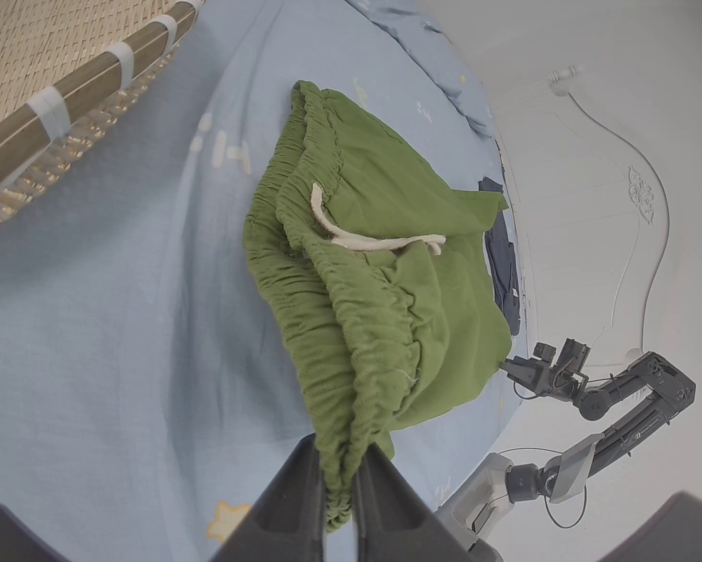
<question>Can you see whether the surface at (500, 181) or the surface at (165, 242) is farther from the camera?
(A) the surface at (165, 242)
(B) the surface at (500, 181)</question>
<answer>(B) the surface at (500, 181)</answer>
<question>From the camera, how far is the surface at (294, 271)?
(A) 43.5 centimetres
(B) 11.1 centimetres
(C) 5.6 centimetres
(D) 22.0 centimetres</question>
<answer>(B) 11.1 centimetres</answer>
<question>How much distance lies between the surface at (528, 338) and the surface at (489, 464), point to point?
(A) 93.7 centimetres
(B) 232.6 centimetres
(C) 147.6 centimetres
(D) 59.5 centimetres</question>
<answer>(D) 59.5 centimetres</answer>
